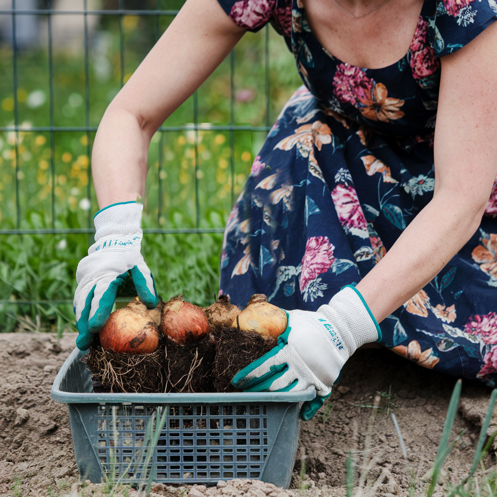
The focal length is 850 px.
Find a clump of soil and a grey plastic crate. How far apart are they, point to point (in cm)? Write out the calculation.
Clump of soil: at (124, 371), depth ≈ 112.5 cm
Grey plastic crate: at (184, 432), depth ≈ 113.9 cm
Offset in the image plane ≈ 11.5 cm
Depth offset = 113.9 - 112.5 = 1.4 cm
Straight-line distance = √(offset in the image plane² + depth offset²) = √(11.5² + 1.4²) = 11.6 cm
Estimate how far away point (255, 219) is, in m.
1.519
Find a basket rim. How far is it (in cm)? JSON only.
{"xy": [169, 397], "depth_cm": 106.3}
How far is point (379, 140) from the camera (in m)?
1.464
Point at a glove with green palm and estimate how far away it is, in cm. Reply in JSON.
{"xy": [312, 349], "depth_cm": 111.2}
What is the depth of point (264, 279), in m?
1.449
